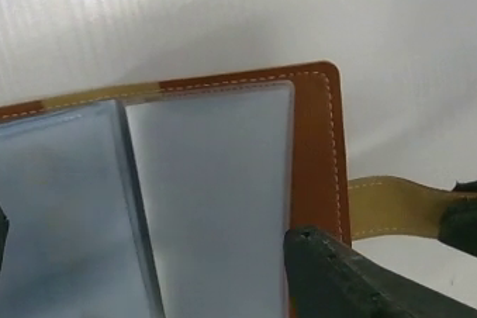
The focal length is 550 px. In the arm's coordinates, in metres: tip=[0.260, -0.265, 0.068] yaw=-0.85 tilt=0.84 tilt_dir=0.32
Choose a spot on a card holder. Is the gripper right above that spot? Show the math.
Card holder: pixel (149, 197)
Going straight down, the gripper lands at: (96, 211)
Error right in the image ~ 0.019 m
Error up in the image ~ 0.003 m
Image right, in the arm's axes = (cos(yaw), sin(yaw)) = (cos(-0.85), sin(-0.85)) = (0.660, -0.751)
Image up, in the arm's axes = (-sin(yaw), cos(yaw)) = (0.751, 0.660)
Move = error right * image right + error up * image up = 0.019 * (0.660, -0.751) + 0.003 * (0.751, 0.660) = (0.015, -0.012) m
Goal = tip + move = (0.260, -0.265) + (0.015, -0.012) = (0.275, -0.277) m
Distance to move = sqrt(0.015**2 + (-0.012)**2) = 0.019 m
Lined up (within 0.02 m)? 0.019 < 0.02, so yes
